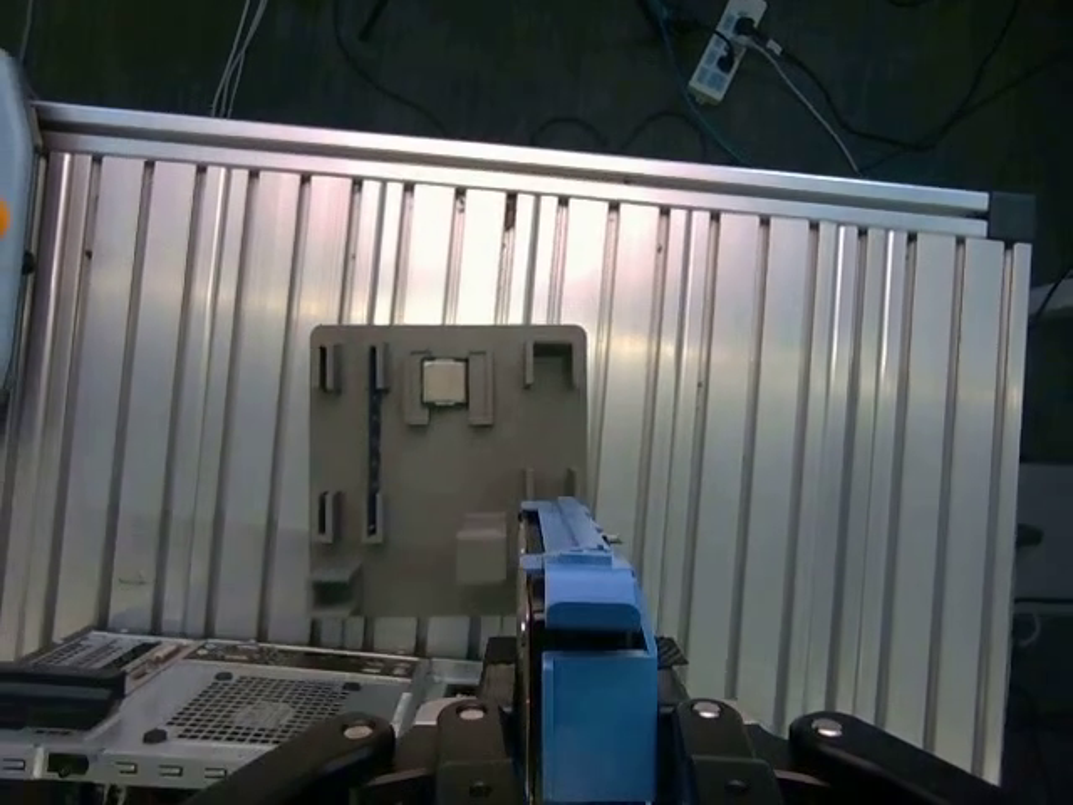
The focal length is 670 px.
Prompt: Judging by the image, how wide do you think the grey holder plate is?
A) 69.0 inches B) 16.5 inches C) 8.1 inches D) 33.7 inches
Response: C

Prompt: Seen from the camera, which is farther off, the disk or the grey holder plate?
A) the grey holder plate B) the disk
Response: A

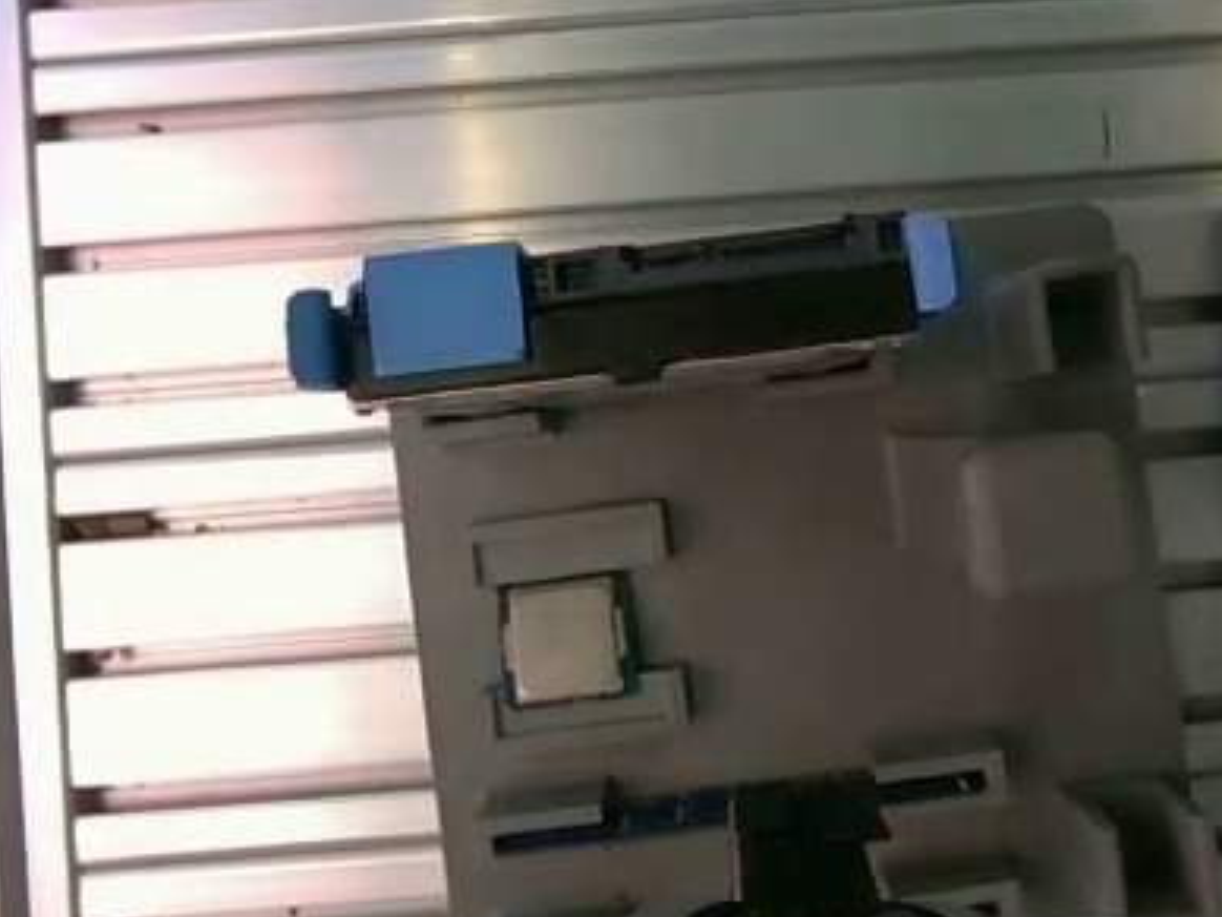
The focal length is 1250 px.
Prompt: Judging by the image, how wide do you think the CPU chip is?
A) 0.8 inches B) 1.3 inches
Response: B

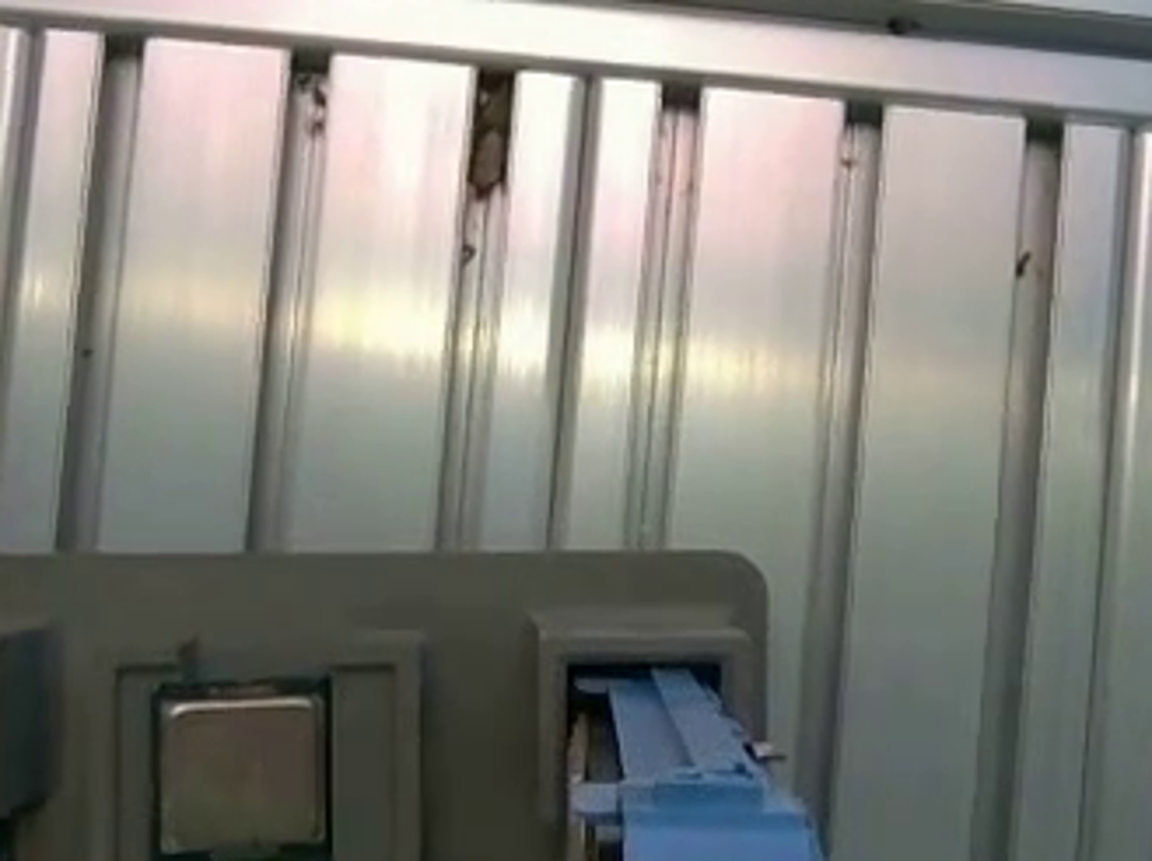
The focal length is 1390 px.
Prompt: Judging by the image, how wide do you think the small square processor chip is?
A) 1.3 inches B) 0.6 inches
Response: A

